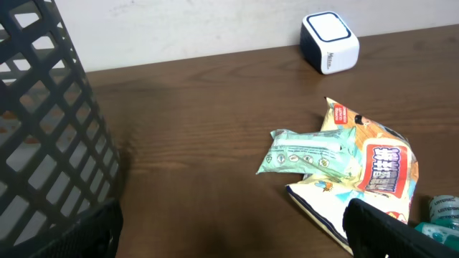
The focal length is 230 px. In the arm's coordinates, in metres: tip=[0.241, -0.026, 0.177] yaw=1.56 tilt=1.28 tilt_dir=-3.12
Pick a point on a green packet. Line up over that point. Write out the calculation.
Green packet: at (318, 153)
Spot straight below the gripper: below the picture
Error right in the picture ≈ 0.095 m
Error up in the picture ≈ 0.142 m
Picture right, in the arm's axes = (cos(yaw), sin(yaw)) = (cos(1.56), sin(1.56)) = (0.011, 1.000)
Picture up, in the arm's axes = (-sin(yaw), cos(yaw)) = (-1.000, 0.011)
Move = error right × picture right + error up × picture up = 0.095 × (0.011, 1.000) + 0.142 × (-1.000, 0.011) = (-0.141, 0.097) m
Target = tip + move = (0.241, -0.026) + (-0.141, 0.097) = (0.100, 0.071) m
Distance to move = √((-0.141)² + 0.097²) = 0.171 m
Lined up before the move (within 0.02 m)? 0.171 ≥ 0.02, so no
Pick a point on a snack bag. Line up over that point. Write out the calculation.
Snack bag: at (381, 185)
Spot straight below the gripper: below the picture
Error right in the picture ≈ 0.157 m
Error up in the picture ≈ 0.100 m
Picture right, in the arm's axes = (cos(yaw), sin(yaw)) = (cos(1.56), sin(1.56)) = (0.011, 1.000)
Picture up, in the arm's axes = (-sin(yaw), cos(yaw)) = (-1.000, 0.011)
Move = error right × picture right + error up × picture up = 0.157 × (0.011, 1.000) + 0.100 × (-1.000, 0.011) = (-0.098, 0.158) m
Target = tip + move = (0.241, -0.026) + (-0.098, 0.158) = (0.143, 0.132) m
Distance to move = √((-0.098)² + 0.158²) = 0.186 m
Lined up before the move (within 0.02 m)? 0.186 ≥ 0.02, so no
